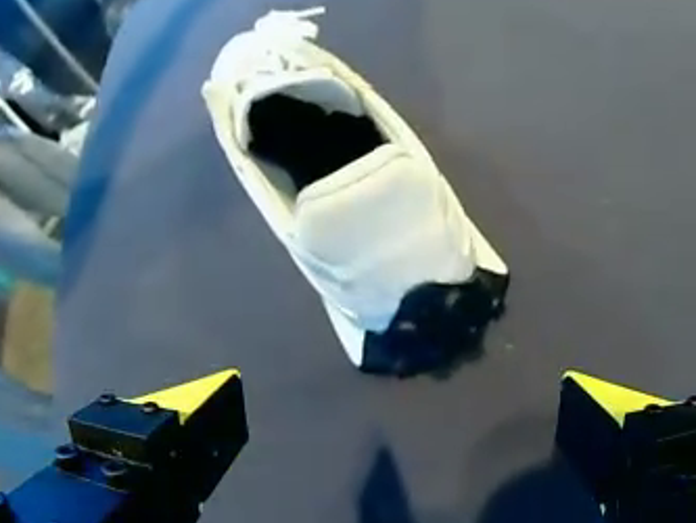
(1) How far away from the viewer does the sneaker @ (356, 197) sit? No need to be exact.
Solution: roughly 13 cm
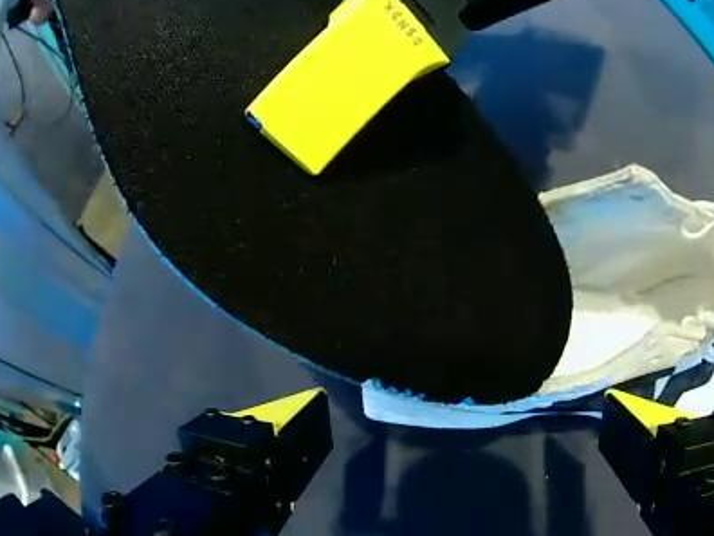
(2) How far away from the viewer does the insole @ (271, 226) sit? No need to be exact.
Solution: roughly 7 cm
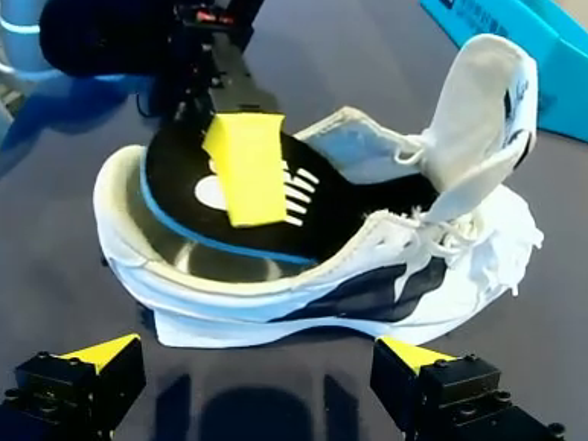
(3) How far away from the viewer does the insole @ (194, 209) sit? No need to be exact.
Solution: roughly 12 cm
